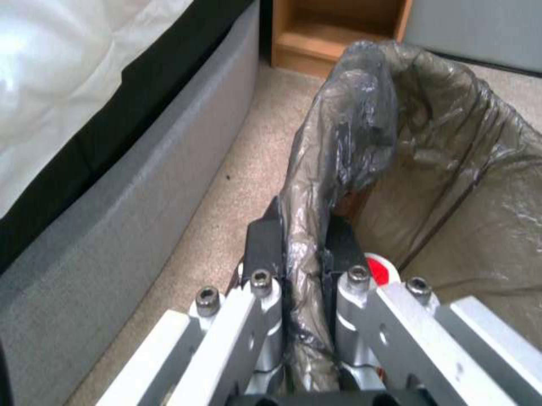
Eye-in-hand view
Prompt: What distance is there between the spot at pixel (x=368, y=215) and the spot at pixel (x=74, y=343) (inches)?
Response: 15.6 inches

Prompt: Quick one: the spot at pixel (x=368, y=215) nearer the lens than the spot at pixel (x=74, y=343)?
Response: yes

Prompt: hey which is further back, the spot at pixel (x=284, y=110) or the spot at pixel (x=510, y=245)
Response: the spot at pixel (x=284, y=110)

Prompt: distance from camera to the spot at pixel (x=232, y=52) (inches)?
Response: 23.6 inches

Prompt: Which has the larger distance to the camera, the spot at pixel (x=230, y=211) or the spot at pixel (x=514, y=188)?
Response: the spot at pixel (x=230, y=211)

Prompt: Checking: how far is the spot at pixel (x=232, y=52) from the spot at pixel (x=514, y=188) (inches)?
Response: 21.3 inches

